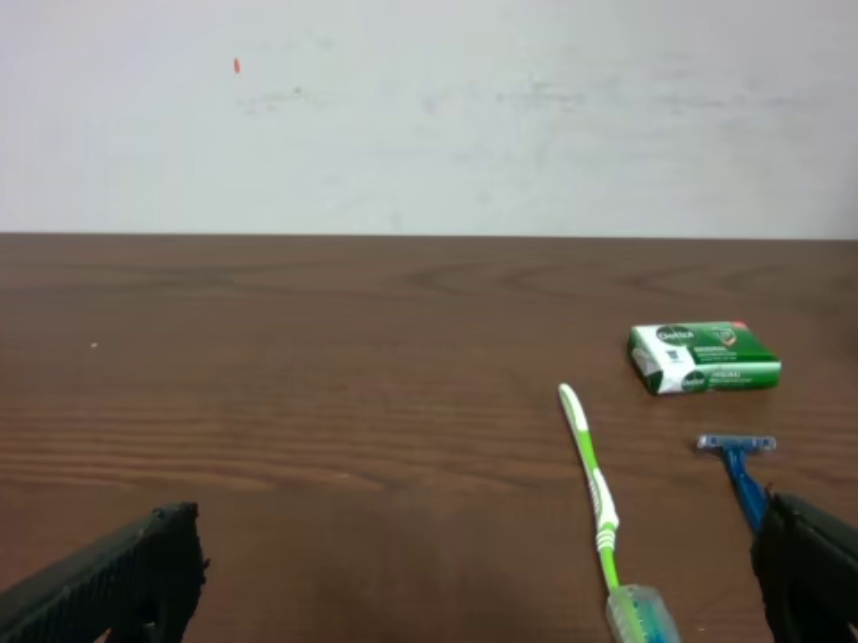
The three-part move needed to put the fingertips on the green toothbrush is 8 cm to the right, 15 cm down and 10 cm forward.
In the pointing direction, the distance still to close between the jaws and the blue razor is 20 cm.
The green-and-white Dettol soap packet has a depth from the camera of 38 cm.
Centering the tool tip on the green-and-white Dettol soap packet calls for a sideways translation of 15 cm to the right.
